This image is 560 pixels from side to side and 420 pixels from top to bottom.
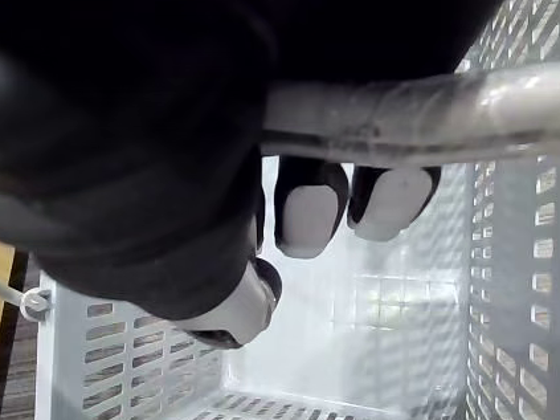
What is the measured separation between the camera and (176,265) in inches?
2.77

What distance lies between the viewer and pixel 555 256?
16.6cm

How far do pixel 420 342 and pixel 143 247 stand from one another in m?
0.351

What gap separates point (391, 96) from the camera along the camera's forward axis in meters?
0.069

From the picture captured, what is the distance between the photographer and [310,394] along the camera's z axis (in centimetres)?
37.6

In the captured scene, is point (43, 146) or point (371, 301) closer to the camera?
point (43, 146)

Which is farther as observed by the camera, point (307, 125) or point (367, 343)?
point (367, 343)

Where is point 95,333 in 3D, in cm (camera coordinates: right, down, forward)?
(-12.5, 8.4, 25.4)

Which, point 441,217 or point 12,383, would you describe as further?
point 12,383

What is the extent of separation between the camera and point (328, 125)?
0.072m

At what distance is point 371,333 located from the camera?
375mm

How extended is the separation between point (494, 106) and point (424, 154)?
0.44 inches

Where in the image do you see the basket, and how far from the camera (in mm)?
(538, 308), 182 mm

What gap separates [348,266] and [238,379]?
0.160 metres

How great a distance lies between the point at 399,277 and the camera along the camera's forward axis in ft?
1.238

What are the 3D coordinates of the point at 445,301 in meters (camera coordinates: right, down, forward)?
(0.142, 0.080, 0.364)

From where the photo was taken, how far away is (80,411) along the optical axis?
238 mm
